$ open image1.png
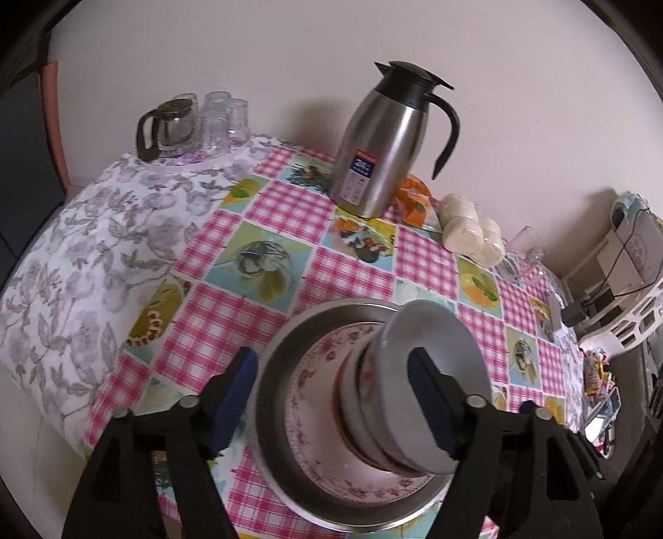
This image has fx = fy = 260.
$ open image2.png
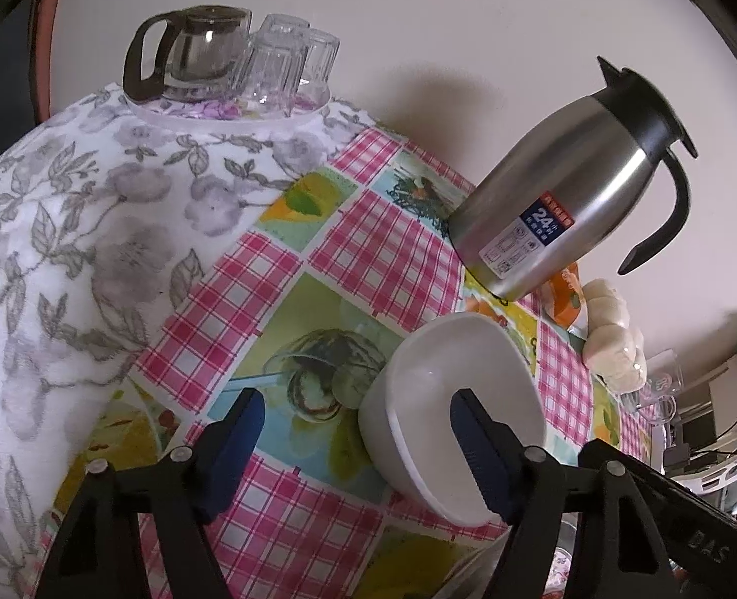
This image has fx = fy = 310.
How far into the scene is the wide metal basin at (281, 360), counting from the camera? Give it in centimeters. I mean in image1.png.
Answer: 20.5 cm
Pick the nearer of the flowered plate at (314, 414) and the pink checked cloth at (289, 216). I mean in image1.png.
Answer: The flowered plate
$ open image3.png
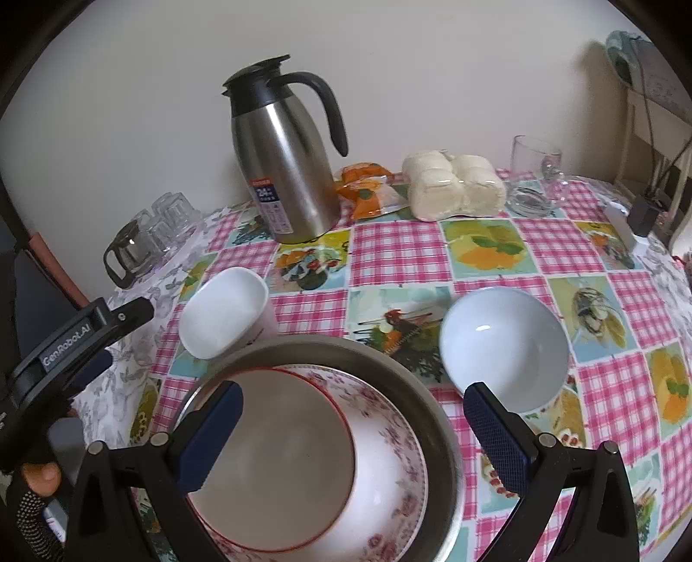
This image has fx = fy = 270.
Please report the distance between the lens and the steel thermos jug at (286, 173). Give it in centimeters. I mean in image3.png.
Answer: 31.0 cm
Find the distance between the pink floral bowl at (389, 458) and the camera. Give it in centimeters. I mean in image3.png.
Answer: 16.6 cm
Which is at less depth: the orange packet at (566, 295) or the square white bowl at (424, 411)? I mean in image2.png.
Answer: The square white bowl
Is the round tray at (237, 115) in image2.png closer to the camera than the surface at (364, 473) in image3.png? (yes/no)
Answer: No
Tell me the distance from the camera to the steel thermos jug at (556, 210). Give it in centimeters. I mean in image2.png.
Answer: 21.4 cm
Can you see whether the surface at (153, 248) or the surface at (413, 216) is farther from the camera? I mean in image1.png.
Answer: The surface at (413, 216)
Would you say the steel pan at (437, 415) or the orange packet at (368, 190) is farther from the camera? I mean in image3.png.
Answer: The orange packet
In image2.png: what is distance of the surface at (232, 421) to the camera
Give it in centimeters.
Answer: 8.0 cm
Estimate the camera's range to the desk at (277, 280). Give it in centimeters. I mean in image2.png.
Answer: 19.7 cm
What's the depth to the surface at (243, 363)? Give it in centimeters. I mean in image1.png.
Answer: 9.5 cm
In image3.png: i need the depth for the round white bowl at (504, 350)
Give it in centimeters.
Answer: 21.3 cm
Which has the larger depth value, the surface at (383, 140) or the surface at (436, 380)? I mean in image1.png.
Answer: The surface at (383, 140)
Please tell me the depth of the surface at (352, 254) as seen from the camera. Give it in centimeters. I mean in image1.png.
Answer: 38.1 cm
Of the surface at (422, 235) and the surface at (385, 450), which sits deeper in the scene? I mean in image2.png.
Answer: The surface at (422, 235)
